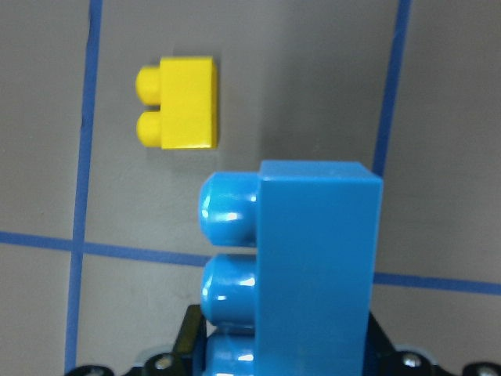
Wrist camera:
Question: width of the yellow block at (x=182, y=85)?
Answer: about 0.060m

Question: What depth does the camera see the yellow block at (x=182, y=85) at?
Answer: about 0.283m

